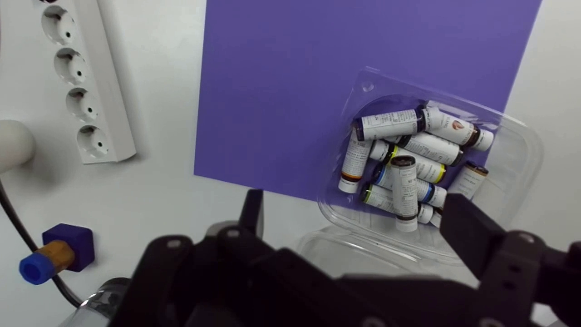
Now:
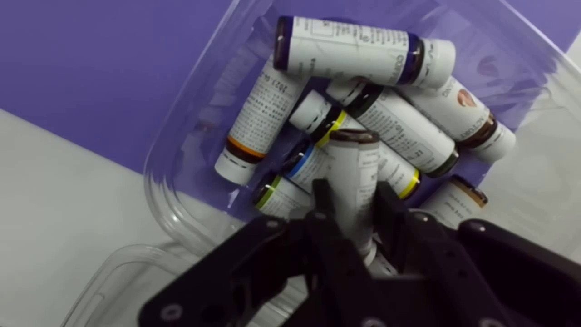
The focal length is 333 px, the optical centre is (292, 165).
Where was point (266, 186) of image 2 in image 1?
[366, 190]
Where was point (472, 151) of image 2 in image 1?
[471, 147]
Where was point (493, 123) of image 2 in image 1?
[477, 131]
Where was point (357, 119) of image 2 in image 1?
[404, 148]
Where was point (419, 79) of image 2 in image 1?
[426, 128]
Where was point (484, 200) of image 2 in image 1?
[486, 172]
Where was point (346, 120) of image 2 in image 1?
[398, 150]
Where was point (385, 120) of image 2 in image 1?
[417, 146]
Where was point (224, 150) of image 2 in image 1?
[341, 178]
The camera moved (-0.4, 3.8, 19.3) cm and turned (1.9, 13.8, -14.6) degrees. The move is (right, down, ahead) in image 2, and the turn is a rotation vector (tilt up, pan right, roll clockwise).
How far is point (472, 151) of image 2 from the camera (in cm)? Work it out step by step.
Match in image 1: (471, 147)
Lens distortion: small
With the camera's turn undone = (471, 147) rotated by (-1.9, -13.8, 14.6) degrees = (376, 191)
Shift in x = 376 - 472 = -96 px
Pixels from centre = 376 - 292 = 84 px
Depth = (focal length × move right - pixels from centre × move ahead) / shift = (333 × (-0.4) - 84 × 19.3) / (-96) = (-133.2 - 1621.2) / (-96) = -1754.4 / (-96) = 18.3 cm
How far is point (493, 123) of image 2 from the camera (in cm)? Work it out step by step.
Match in image 1: (477, 131)
Lens distortion: small
With the camera's turn undone = (477, 131) rotated by (-1.9, -13.8, 14.6) degrees = (384, 178)
Shift in x = 384 - 493 = -109 px
Pixels from centre = 384 - 292 = 92 px
Depth = (focal length × move right - pixels from centre × move ahead) / shift = (333 × (-0.4) - 92 × 19.3) / (-109) = (-133.2 - 1775.6) / (-109) = -1908.8 / (-109) = 17.5 cm
